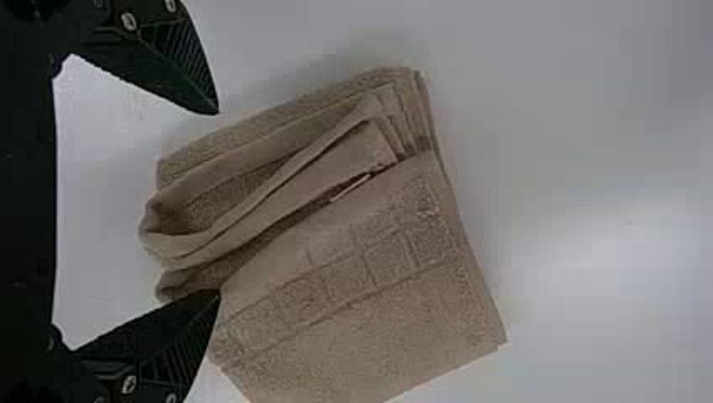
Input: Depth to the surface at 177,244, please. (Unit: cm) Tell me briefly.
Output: Somewhere near 21.8 cm.
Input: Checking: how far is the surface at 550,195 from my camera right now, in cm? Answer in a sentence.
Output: The surface at 550,195 sits about 27.1 cm away.
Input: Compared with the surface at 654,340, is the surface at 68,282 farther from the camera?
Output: No
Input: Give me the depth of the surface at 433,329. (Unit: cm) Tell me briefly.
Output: Close to 26.5 cm.
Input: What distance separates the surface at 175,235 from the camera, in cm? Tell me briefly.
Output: Roughly 22.0 cm from the viewpoint.
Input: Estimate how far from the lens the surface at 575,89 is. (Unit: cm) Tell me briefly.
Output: Estimated at 25.4 cm.
